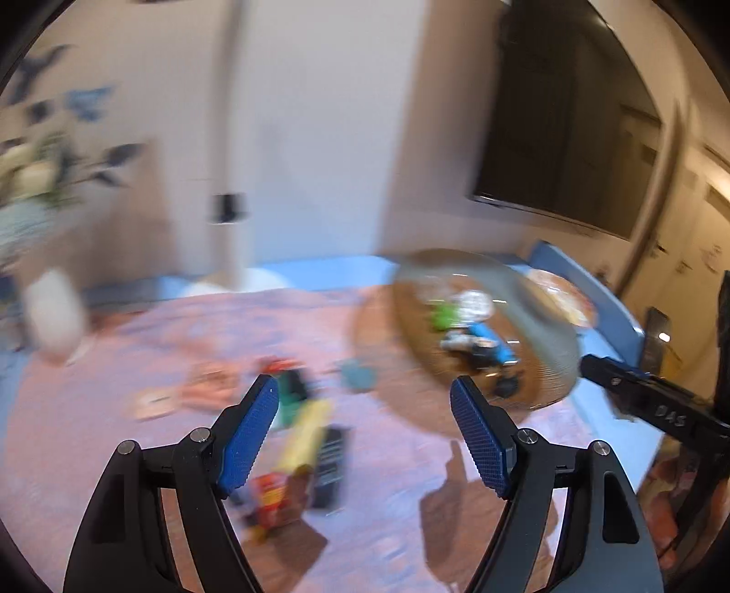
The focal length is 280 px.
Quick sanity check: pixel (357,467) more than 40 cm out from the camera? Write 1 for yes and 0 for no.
0
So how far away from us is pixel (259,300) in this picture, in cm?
33.3 cm
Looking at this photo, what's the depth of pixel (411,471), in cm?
21.5 cm
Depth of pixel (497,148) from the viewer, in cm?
32.8 cm
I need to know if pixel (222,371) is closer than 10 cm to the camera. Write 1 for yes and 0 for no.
0
